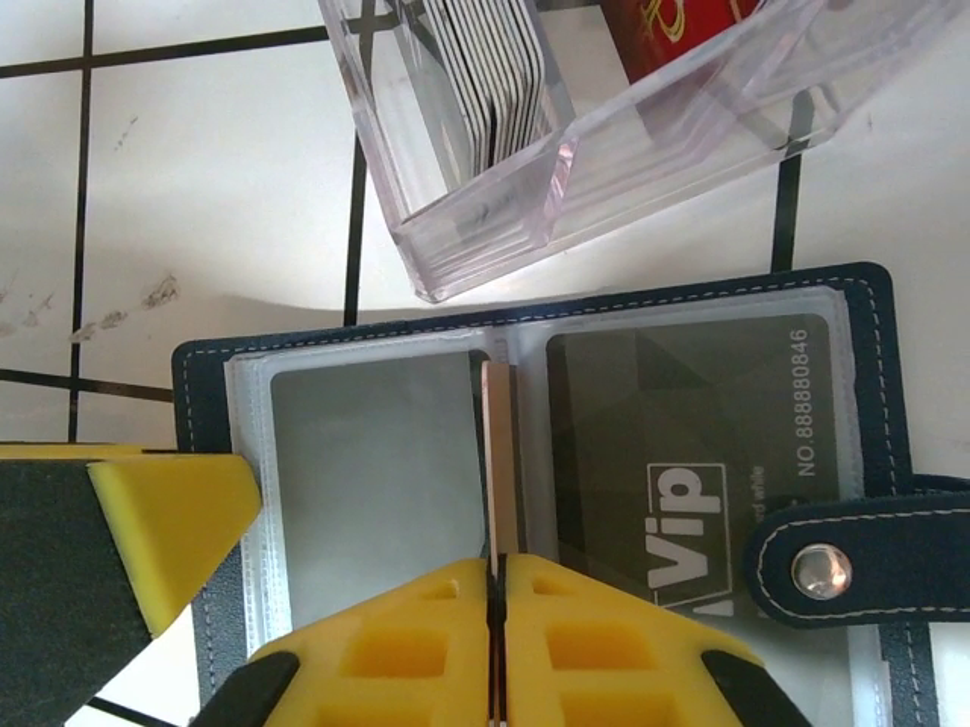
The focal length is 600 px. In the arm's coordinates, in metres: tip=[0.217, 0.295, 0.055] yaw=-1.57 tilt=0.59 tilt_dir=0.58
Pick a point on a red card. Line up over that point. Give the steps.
Red card: at (684, 31)
Where the gripper would land: (557, 532)
Gap right in the image ≈ 0.030 m
Gap up in the image ≈ 0.087 m
Image right, in the arm's axes = (cos(yaw), sin(yaw)) = (cos(-1.57), sin(-1.57)) = (0.001, -1.000)
Image up, in the arm's axes = (-sin(yaw), cos(yaw)) = (1.000, 0.001)
Move = gap right * image right + gap up * image up = 0.030 * (0.001, -1.000) + 0.087 * (1.000, 0.001) = (0.087, -0.030) m
Target = tip + move = (0.217, 0.295) + (0.087, -0.030) = (0.304, 0.265) m
Length of the move = sqrt(0.087^2 + (-0.030)^2) = 0.092 m
Lined up to begin with (within 0.02 m)? 0.092 >= 0.02, so no
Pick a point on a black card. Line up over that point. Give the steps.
Black card: at (684, 441)
Where the gripper would land: (557, 532)
Gap right in the image ≈ 0.027 m
Gap up in the image ≈ 0.019 m
Image right, in the arm's axes = (cos(yaw), sin(yaw)) = (cos(-1.57), sin(-1.57)) = (0.001, -1.000)
Image up, in the arm's axes = (-sin(yaw), cos(yaw)) = (1.000, 0.001)
Move = gap right * image right + gap up * image up = 0.027 * (0.001, -1.000) + 0.019 * (1.000, 0.001) = (0.019, -0.027) m
Target = tip + move = (0.217, 0.295) + (0.019, -0.027) = (0.236, 0.268) m
Length of the move = sqrt(0.019^2 + (-0.027)^2) = 0.033 m
Lined up to begin with (within 0.02 m)? 0.033 >= 0.02, so no
